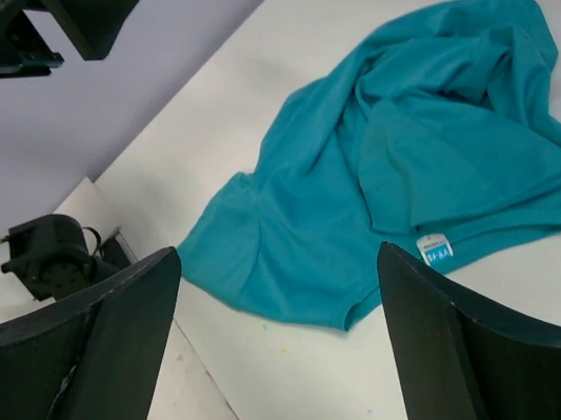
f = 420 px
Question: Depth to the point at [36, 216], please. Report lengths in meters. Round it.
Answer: I'd estimate 0.73 m.

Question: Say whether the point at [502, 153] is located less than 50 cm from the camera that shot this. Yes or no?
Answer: Yes.

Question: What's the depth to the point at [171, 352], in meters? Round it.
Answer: Close to 0.46 m.

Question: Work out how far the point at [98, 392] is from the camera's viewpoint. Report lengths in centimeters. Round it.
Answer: It's about 9 cm away.

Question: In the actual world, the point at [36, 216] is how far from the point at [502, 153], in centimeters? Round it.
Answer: Approximately 73 cm.

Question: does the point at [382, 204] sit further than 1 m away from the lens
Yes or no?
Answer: No.

